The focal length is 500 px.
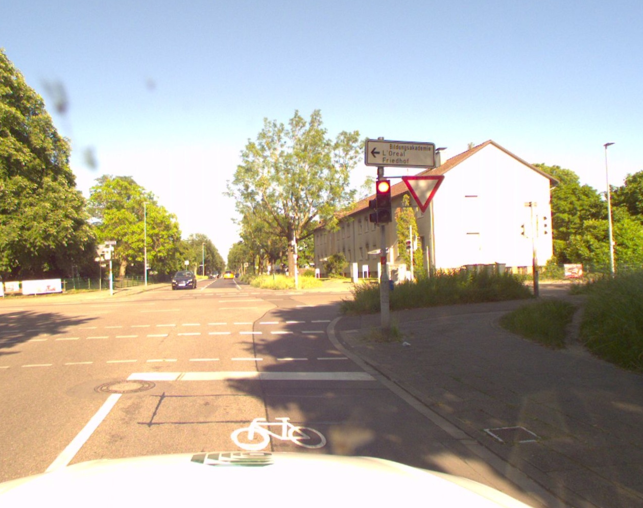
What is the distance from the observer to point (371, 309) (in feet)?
47.4

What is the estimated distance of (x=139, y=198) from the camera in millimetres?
52108

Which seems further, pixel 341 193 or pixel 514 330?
pixel 341 193

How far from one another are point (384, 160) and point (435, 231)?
29.5m

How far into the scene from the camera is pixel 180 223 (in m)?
55.2

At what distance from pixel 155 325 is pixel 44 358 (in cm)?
455

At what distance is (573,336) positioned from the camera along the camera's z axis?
952 centimetres

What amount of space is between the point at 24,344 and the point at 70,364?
309cm

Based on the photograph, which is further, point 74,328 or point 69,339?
point 74,328

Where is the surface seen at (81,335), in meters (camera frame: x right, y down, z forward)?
(-5.74, 1.93, 10.92)

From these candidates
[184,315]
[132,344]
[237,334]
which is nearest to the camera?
[132,344]

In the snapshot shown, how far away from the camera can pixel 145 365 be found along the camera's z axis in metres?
7.23

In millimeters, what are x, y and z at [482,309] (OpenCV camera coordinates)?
(3678, 1314, 12828)

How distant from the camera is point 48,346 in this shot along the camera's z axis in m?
9.23

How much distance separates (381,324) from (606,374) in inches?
220

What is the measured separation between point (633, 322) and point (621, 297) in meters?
0.37

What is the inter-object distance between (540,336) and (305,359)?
3997 millimetres

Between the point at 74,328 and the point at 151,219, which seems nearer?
the point at 74,328

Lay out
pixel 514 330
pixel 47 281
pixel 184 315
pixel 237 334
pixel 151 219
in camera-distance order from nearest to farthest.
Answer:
pixel 514 330, pixel 237 334, pixel 184 315, pixel 47 281, pixel 151 219

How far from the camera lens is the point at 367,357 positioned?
8307 millimetres

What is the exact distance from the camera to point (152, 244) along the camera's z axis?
49975 millimetres

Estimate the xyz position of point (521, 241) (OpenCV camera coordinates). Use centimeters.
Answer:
(1420, -85, 4058)

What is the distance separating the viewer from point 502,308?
13.0 m
